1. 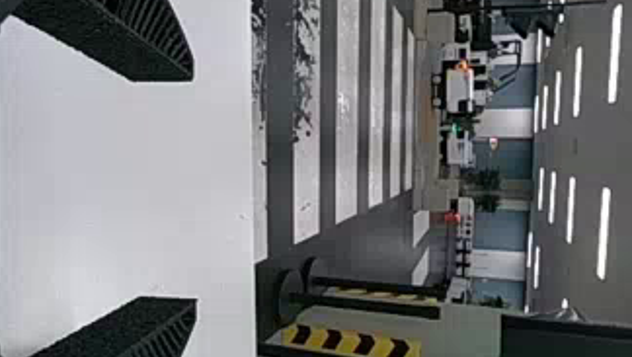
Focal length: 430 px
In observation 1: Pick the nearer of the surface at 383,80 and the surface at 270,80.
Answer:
surface at 270,80
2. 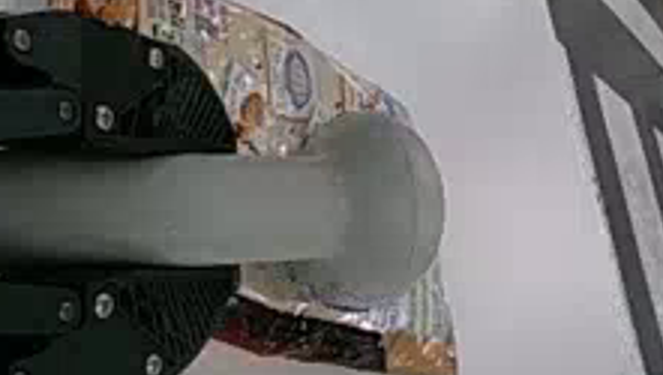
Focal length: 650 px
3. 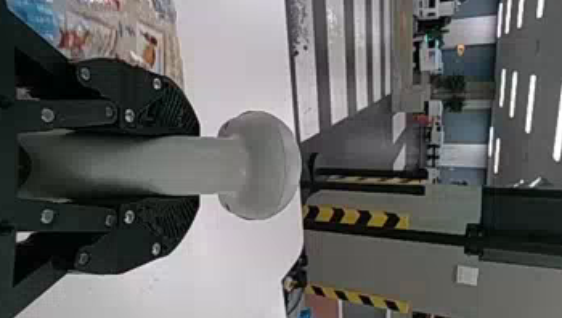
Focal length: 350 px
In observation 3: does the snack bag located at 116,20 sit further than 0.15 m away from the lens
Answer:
yes
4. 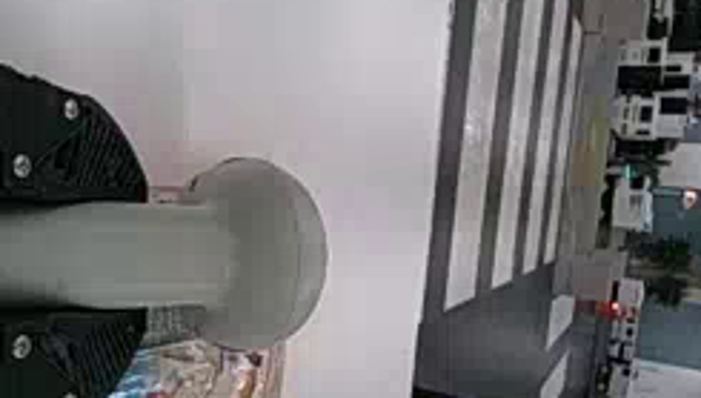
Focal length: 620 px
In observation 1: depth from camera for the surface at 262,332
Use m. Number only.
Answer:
2.26
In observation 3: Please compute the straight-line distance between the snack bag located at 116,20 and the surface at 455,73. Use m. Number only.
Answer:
14.63
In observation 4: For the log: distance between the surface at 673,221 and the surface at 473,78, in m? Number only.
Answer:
11.50
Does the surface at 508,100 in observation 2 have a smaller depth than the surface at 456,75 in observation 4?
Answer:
yes
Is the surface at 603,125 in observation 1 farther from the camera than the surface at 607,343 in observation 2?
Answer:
yes
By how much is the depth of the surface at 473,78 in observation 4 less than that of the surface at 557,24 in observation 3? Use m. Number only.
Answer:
2.27
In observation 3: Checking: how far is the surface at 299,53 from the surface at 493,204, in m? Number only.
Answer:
1.66
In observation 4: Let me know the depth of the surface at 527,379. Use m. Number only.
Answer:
5.74
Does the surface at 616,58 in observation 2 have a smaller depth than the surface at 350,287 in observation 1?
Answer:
no
